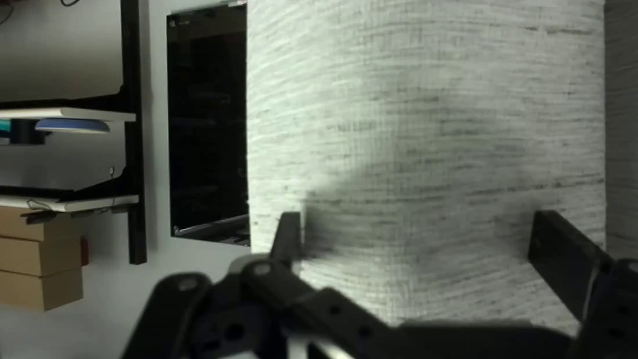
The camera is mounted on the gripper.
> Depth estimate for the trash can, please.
I don't see any trash can in this image.
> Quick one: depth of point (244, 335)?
About 0.12 m from the camera.
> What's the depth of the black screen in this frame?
The black screen sits about 1.87 m away.
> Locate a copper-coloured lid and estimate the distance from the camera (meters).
I don't see the copper-coloured lid anywhere in the frame.
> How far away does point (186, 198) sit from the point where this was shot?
About 1.90 m from the camera.
